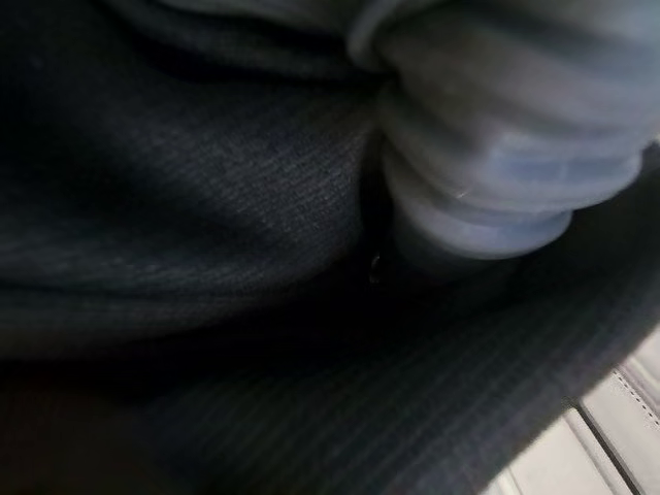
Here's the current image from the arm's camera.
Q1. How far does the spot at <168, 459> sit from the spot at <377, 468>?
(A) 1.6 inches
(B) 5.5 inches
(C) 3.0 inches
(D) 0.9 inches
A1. (A) 1.6 inches

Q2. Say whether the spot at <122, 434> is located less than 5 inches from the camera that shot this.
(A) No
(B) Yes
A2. (B) Yes

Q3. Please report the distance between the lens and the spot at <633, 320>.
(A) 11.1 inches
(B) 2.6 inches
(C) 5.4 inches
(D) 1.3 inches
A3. (B) 2.6 inches

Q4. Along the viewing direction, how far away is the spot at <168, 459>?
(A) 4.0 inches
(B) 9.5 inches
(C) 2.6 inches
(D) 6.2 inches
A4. (C) 2.6 inches

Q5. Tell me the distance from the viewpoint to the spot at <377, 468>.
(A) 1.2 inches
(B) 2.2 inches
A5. (B) 2.2 inches

